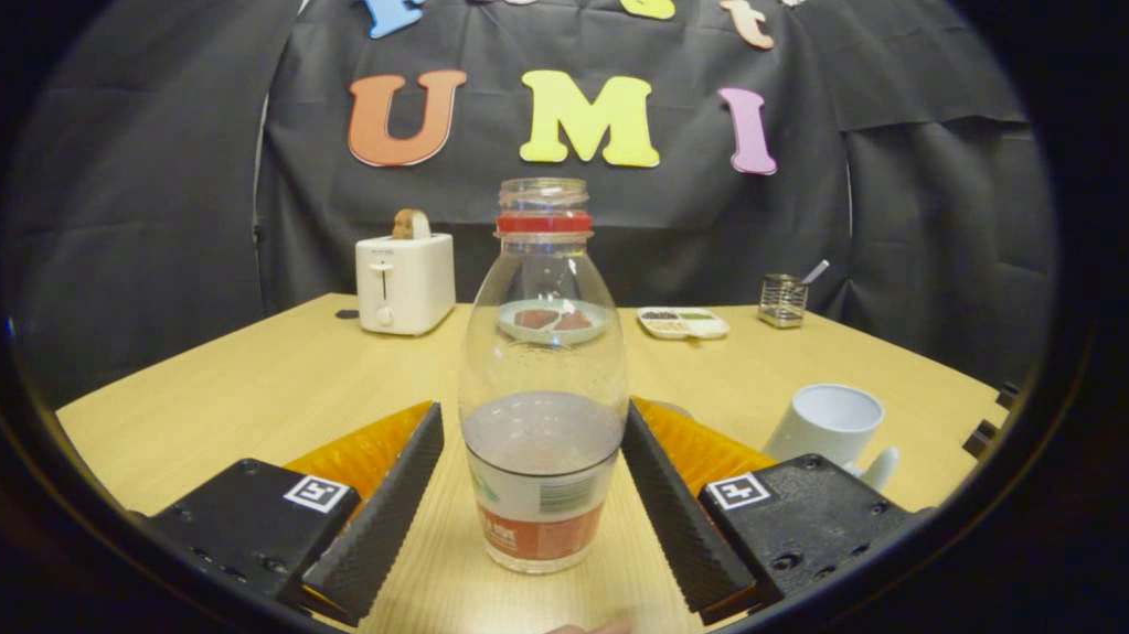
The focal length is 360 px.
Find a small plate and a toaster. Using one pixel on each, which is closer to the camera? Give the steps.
Small plate: pixel (530, 334), depth: about 10.9 cm
Toaster: pixel (402, 265), depth: about 50.7 cm
Compare the depths: 10.9 < 50.7
Closer: small plate
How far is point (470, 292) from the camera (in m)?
0.81
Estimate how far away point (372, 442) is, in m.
0.10
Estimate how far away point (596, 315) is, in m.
0.11
